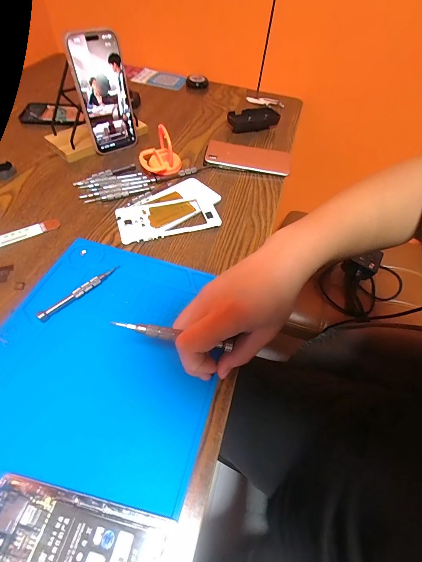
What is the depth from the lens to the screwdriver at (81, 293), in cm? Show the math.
Opposite edges: (37, 318), (118, 267)
Real size parallel to the image plane ≈ 10.9 cm
Apparent size = √((118 - 37)² + (318 - 267)²) = 96 px
Focal length ≈ 290 px
Depth = focal length × real size / apparent size = 290 × 10.9 / 96 = 32.9 cm
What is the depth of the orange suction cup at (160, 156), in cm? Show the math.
Opposite edges: (158, 125), (179, 171)
Real size parallel to the image plane ≈ 8.2 cm
Apparent size = √((179 - 158)² + (171 - 125)²) = 51 px
Depth = focal length × real size / apparent size = 290 × 8.2 / 51 = 46.6 cm
